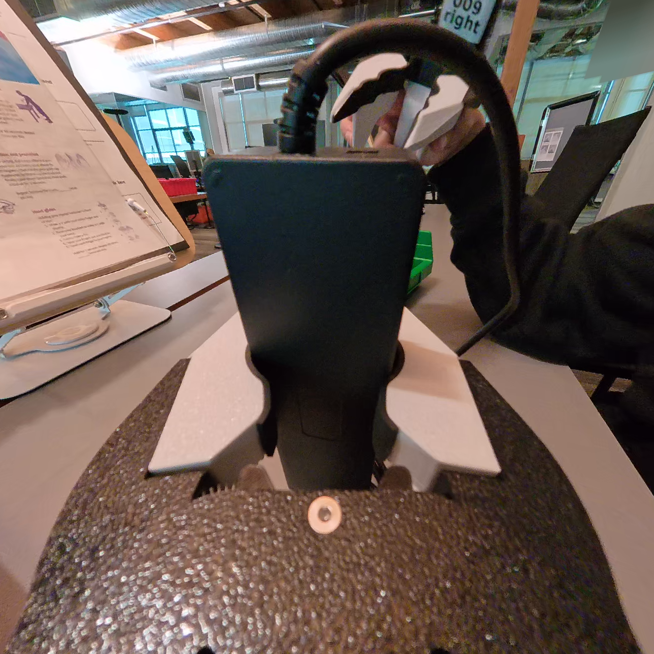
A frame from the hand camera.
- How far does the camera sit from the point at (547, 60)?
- About 4812 mm.
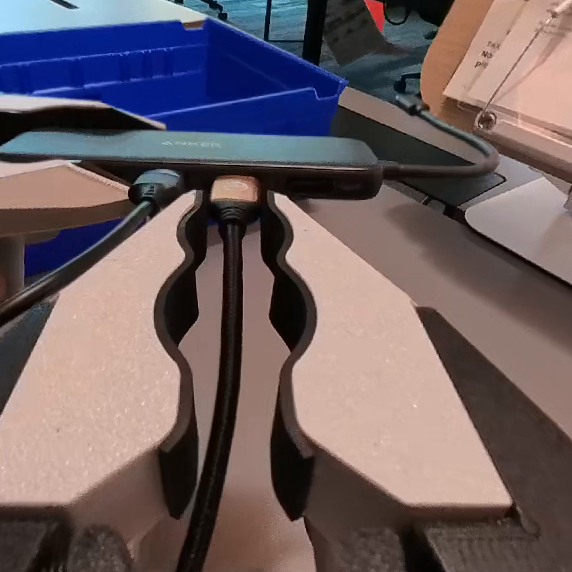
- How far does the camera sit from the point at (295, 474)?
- About 76 mm.
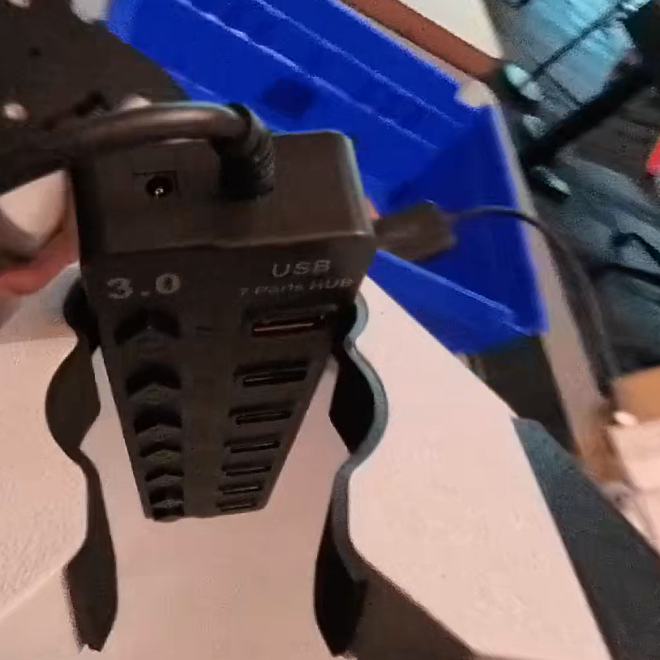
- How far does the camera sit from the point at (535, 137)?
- About 2935 mm.
